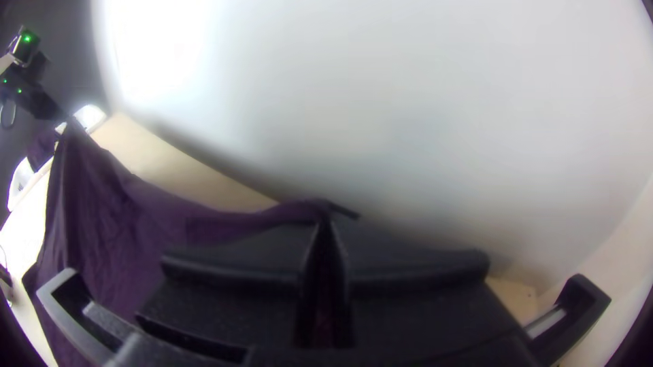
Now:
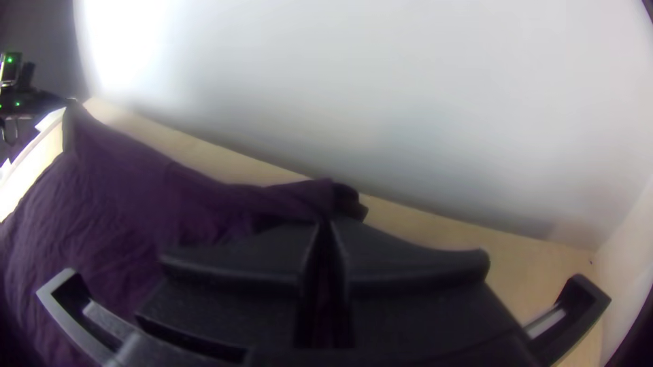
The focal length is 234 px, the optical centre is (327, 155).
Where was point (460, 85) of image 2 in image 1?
[435, 167]
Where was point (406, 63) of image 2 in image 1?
[397, 149]
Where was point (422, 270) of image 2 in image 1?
on the gripper
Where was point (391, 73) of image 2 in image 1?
[386, 154]
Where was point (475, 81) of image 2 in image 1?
[445, 165]
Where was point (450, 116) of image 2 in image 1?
[425, 185]
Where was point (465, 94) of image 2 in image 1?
[437, 172]
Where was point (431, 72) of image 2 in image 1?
[414, 157]
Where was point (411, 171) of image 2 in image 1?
[395, 216]
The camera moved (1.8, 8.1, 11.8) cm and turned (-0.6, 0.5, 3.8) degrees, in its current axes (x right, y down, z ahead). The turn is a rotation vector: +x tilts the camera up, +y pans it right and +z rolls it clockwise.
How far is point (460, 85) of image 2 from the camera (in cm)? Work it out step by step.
Same point in image 1: (435, 167)
Lens distortion: too large to triangulate
Depth by eye ≈ 21.9 cm
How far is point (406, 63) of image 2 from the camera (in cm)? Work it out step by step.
Same point in image 1: (397, 149)
Lens distortion: too large to triangulate
Depth by eye ≈ 23.1 cm
